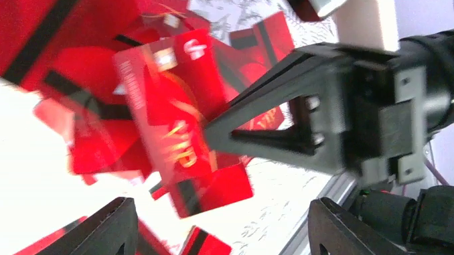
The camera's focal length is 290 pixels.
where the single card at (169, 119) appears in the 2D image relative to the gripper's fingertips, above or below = above
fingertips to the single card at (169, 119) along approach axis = 0.076 meters
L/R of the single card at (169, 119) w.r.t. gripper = left
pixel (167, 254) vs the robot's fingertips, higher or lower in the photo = lower
